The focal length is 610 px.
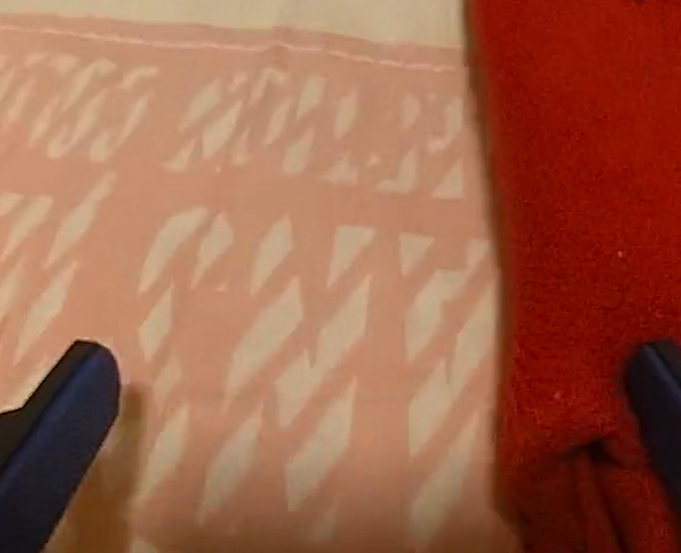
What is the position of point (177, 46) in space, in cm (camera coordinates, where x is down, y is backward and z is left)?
(-7.1, -17.8, 5.3)

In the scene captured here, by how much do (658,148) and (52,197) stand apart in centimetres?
15.9

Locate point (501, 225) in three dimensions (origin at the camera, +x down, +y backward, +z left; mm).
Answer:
(-12, -146, -40)

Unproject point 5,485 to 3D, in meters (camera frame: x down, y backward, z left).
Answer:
(0.032, -0.074, 0.047)

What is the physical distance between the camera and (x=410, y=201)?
0.490 feet

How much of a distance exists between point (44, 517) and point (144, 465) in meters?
0.035

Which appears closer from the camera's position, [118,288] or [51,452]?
[51,452]

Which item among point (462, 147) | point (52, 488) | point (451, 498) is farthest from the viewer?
point (462, 147)

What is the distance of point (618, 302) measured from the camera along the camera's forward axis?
11.4 centimetres

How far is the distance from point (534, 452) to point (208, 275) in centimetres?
8.1

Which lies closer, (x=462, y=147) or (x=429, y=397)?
(x=429, y=397)

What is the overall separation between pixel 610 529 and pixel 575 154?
0.083 m

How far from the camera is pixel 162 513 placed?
112 millimetres

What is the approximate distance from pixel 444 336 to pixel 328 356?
0.025 meters

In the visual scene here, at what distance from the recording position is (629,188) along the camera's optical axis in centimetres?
12.7

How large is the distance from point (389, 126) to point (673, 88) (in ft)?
0.285

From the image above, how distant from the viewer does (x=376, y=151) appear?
157 mm

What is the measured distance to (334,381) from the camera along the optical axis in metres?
0.126

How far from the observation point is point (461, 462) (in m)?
0.116

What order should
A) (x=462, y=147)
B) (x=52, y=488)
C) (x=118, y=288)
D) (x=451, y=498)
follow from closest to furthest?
(x=52, y=488)
(x=451, y=498)
(x=118, y=288)
(x=462, y=147)

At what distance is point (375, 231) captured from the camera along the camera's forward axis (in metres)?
0.145

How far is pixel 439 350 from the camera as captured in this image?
129 millimetres

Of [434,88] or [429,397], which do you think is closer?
[429,397]
